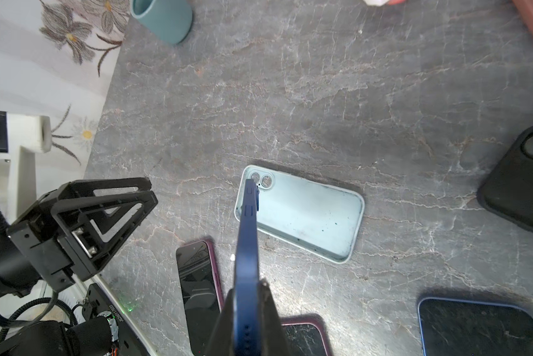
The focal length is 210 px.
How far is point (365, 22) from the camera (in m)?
0.242
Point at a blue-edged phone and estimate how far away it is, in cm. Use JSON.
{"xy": [478, 338], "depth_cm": 17.2}
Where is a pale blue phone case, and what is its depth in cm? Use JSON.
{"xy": [310, 214], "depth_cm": 25.1}
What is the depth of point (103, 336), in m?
0.372
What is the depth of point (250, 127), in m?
0.304
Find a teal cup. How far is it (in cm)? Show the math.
Location: (166, 16)
Endpoints: (139, 22), (191, 22)
Apparent span = 191 − 139 = 52 px
True span ≈ 8.5 cm
Distance from the camera = focal length × true span / apparent span = 210 × 8.5 / 52 = 34.3 cm
